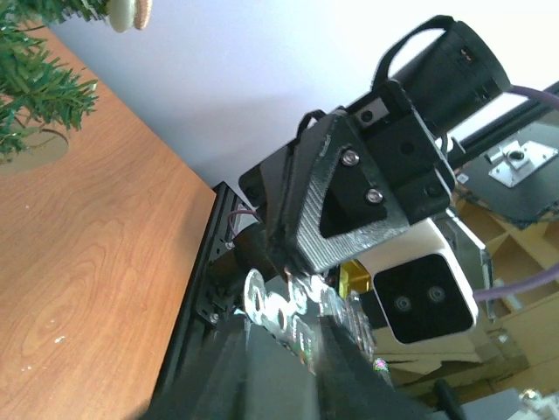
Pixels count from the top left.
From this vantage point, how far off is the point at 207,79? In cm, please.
72.5
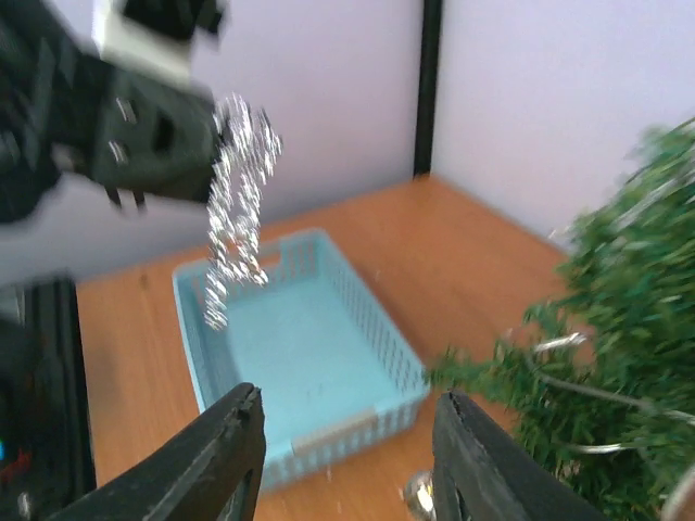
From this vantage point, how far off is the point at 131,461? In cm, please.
43.4
